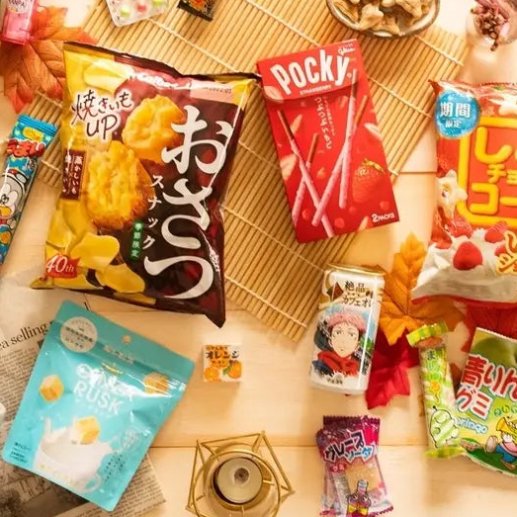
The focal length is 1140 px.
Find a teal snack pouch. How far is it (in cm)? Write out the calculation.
Position in the image: (93, 404)
Edges: (57, 483), (129, 331)
Apparent size = √((129 - 57)² + (483 - 331)²) = 168 px
Real size ≈ 13.8 cm
Distance = focal length · real size / apparent size = 1140 · 13.8 / 168 = 93.6 cm
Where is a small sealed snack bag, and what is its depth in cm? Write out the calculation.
Position in the image: (143, 181)
Edges: (143, 60), (143, 303)
Apparent size = 303 - 60 = 243 px
Real size ≈ 19.3 cm
Distance = focal length · real size / apparent size = 1140 · 19.3 / 243 = 90.5 cm
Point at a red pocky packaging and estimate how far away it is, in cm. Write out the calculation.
Position in the image: (328, 140)
Edges: (306, 51), (348, 231)
Apparent size = √((348 - 306)² + (231 - 51)²) = 185 px
Real size ≈ 14.9 cm
Distance = focal length · real size / apparent size = 1140 · 14.9 / 185 = 91.8 cm
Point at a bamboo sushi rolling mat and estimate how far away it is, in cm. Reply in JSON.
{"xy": [244, 39], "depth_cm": 96.3}
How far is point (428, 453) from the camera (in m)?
0.936
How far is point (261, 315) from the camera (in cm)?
95.6
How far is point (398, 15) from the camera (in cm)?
93.9
